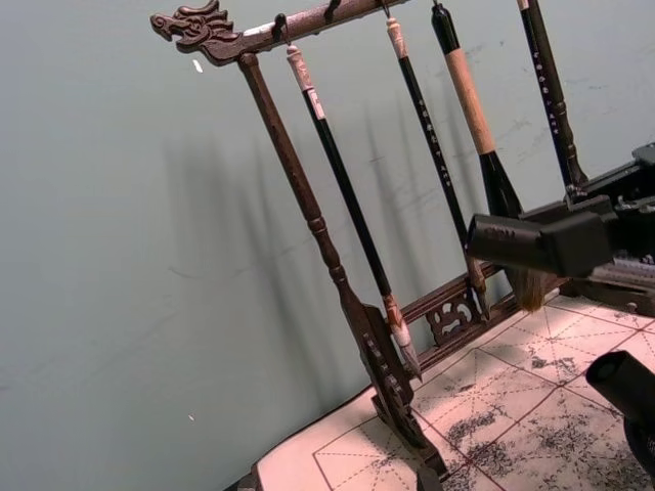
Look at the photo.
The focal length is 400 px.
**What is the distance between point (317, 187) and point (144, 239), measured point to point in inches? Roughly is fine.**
6 inches.

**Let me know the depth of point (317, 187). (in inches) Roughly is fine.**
15 inches.

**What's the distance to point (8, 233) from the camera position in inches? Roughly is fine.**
12 inches.

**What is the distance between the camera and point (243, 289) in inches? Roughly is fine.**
14 inches.

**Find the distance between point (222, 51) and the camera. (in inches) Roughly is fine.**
10 inches.

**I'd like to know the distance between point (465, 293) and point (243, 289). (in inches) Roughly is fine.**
8 inches.

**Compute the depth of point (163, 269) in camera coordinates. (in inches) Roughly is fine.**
13 inches.

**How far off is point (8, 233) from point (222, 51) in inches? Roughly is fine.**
8 inches.

